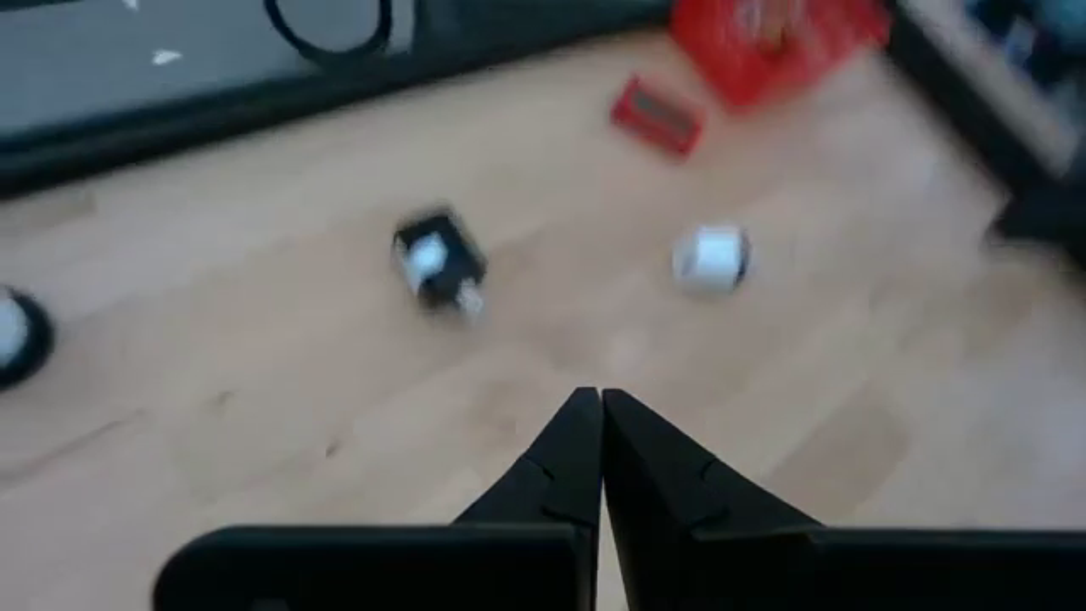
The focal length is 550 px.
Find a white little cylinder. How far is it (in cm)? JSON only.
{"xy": [710, 257], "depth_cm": 31.5}
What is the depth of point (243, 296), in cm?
25.3
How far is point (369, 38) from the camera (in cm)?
32.5
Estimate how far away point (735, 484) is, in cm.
6.8
